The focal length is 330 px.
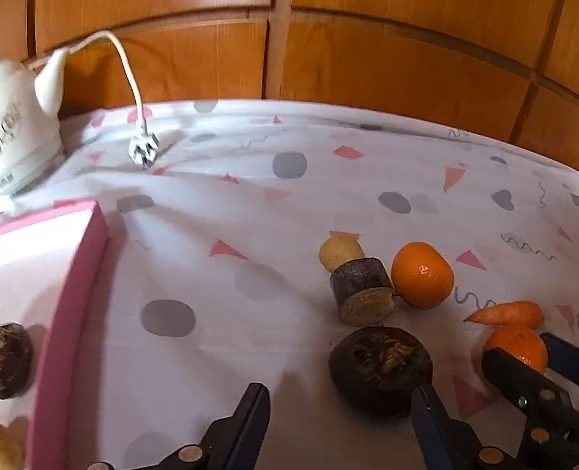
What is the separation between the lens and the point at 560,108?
0.38 meters

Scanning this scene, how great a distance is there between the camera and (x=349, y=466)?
106mm

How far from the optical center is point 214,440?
0.07 m

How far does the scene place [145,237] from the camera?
0.21m

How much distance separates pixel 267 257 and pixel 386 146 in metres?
0.24

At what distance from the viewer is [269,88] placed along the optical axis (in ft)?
1.36

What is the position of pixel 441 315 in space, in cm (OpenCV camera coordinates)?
(9.2, 4.7, 17.9)

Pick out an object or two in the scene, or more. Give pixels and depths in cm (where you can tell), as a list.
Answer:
- pink tray [70,316]: 14.1 cm
- white kettle [0,137]
- dark round fruit [381,370]: 12.3 cm

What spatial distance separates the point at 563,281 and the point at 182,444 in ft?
1.02

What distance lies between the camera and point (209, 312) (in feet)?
0.55

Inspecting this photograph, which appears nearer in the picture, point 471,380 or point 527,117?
point 471,380

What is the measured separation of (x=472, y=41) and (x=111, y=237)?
0.47 m

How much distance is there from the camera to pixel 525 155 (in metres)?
0.42

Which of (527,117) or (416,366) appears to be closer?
(416,366)

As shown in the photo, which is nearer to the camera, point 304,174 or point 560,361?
point 560,361

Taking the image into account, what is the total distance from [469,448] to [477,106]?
483 mm

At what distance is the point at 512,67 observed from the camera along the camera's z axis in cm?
35.8

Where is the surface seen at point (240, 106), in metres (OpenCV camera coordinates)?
(-0.064, -0.164, 0.390)
